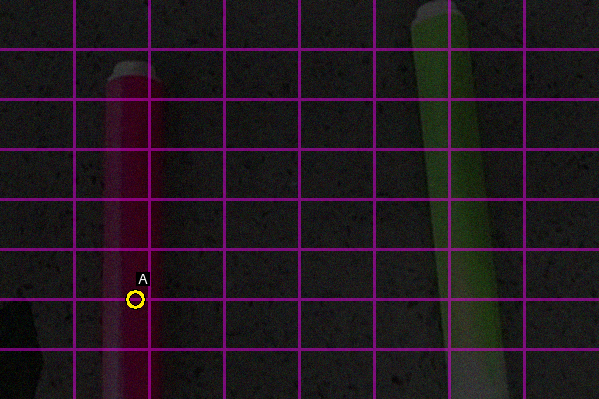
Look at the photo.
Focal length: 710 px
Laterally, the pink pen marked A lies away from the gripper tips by 3.9 cm to the left.
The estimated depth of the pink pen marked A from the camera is 18.0 cm.
